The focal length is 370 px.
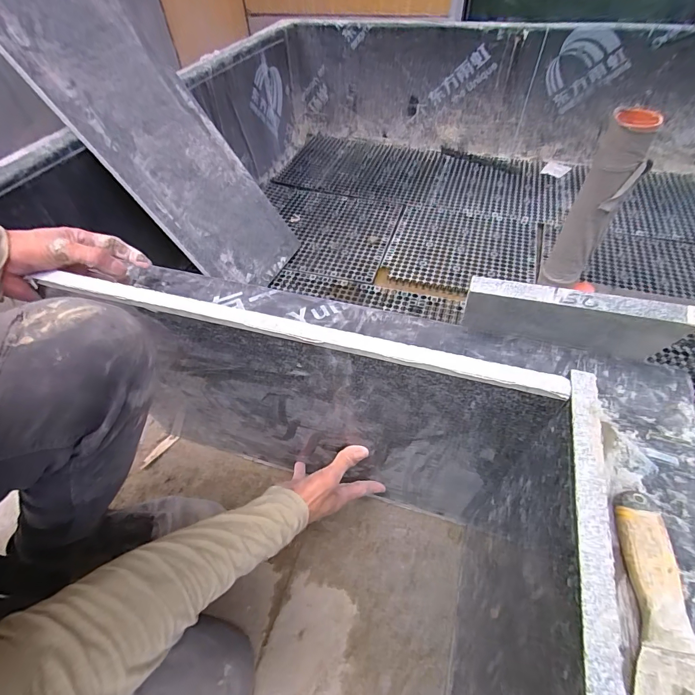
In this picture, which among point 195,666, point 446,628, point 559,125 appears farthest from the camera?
point 559,125

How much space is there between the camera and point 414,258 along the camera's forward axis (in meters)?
1.351

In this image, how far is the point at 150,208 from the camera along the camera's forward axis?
0.984 meters

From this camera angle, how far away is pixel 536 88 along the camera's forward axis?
1.579 m

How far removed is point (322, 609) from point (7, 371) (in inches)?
19.79

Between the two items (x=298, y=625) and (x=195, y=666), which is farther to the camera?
(x=298, y=625)

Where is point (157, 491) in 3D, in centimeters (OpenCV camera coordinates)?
(-34.2, 26.0, 67.4)

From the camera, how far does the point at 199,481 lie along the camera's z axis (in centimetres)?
67.8

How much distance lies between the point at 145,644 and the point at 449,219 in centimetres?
151.3

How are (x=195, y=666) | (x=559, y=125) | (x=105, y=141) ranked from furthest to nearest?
(x=559, y=125) → (x=105, y=141) → (x=195, y=666)

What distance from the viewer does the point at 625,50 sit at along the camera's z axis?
1.383m

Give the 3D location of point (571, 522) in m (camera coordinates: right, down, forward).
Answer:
(0.147, 0.115, 0.244)

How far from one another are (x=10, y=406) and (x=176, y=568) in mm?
199

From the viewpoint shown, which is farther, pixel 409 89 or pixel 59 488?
pixel 409 89

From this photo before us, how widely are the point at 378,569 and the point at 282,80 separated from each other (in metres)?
2.005

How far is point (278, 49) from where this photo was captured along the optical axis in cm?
164.7

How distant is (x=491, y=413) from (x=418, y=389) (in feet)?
0.228

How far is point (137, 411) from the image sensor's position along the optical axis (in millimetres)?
366

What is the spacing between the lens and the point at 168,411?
640 millimetres

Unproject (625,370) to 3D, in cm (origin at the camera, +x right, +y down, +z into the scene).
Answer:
(30.1, 2.5, 40.6)

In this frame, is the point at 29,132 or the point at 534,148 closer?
the point at 29,132

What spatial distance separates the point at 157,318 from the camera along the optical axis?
396 millimetres

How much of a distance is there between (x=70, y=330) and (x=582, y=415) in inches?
15.67
